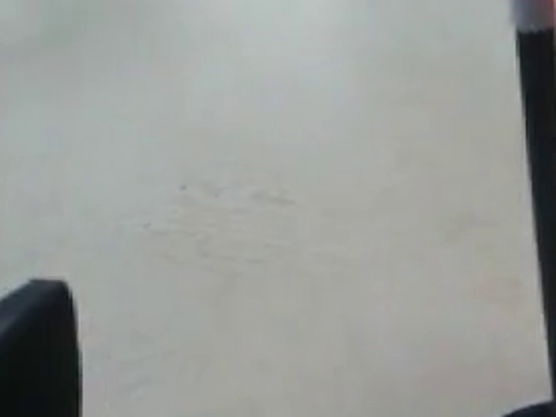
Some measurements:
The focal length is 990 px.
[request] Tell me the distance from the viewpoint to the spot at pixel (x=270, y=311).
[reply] around 27.6 centimetres
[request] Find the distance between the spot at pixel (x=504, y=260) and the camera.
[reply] around 26.9 centimetres
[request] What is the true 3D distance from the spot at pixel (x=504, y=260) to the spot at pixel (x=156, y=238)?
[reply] around 10.9 centimetres
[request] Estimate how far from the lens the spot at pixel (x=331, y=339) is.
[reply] around 26.3 centimetres
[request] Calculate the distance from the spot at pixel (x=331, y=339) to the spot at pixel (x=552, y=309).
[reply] around 12.0 centimetres
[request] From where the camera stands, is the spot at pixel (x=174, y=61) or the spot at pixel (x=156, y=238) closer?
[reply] the spot at pixel (x=156, y=238)
